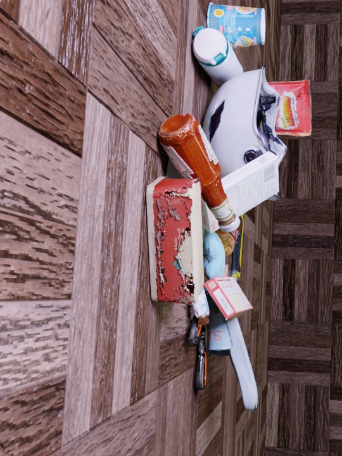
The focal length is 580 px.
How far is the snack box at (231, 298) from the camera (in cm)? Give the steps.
Edge pixels: (215, 277), (238, 315)
True size across the line of sight ≈ 8.5 cm
Size in the image = √((238 − 215)² + (315 − 277)²) = 44 px
Depth = focal length × true size ÷ size in the image = 580 × 8.5 ÷ 44 = 112.0 cm
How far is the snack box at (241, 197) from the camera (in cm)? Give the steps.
Edge pixels: (202, 214), (278, 168)
True size across the line of sight ≈ 15.3 cm
Size in the image = √((278 − 202)² + (214 − 168)²) = 89 px
Depth = focal length × true size ÷ size in the image = 580 × 15.3 ÷ 89 = 99.7 cm
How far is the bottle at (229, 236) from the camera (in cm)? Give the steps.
Edge pixels: (217, 235), (243, 218)
True size across the line of sight ≈ 6.8 cm
Size in the image = √((243 − 217)² + (235 − 218)²) = 31 px
Depth = focal length × true size ÷ size in the image = 580 × 6.8 ÷ 31 = 127.2 cm
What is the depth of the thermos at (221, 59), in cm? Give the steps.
Edge pixels: (198, 27), (230, 78)
True size across the line of sight ≈ 11.4 cm
Size in the image = √((230 − 198)² + (78 − 27)²) = 60 px
Depth = focal length × true size ÷ size in the image = 580 × 11.4 ÷ 60 = 110.2 cm
